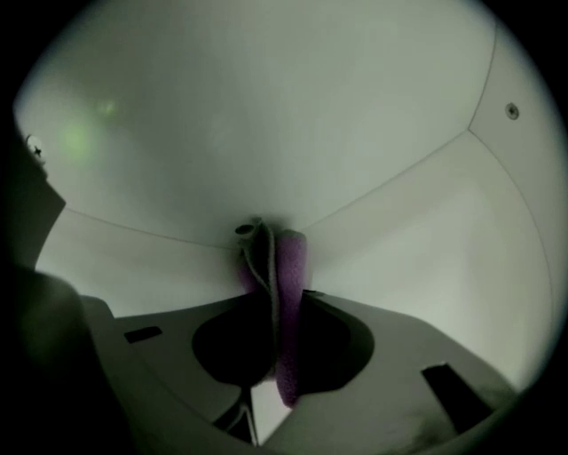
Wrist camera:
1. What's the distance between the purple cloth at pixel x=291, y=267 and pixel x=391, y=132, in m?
0.114 meters.
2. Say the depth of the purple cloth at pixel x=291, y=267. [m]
0.093 meters.
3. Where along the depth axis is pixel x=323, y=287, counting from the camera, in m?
0.122 meters.
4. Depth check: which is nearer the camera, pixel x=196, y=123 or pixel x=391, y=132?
Pixel x=196, y=123.
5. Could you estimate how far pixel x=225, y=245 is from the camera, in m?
0.116 meters.
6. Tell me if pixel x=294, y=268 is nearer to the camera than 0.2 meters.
Yep.
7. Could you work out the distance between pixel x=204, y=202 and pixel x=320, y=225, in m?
0.107 meters.
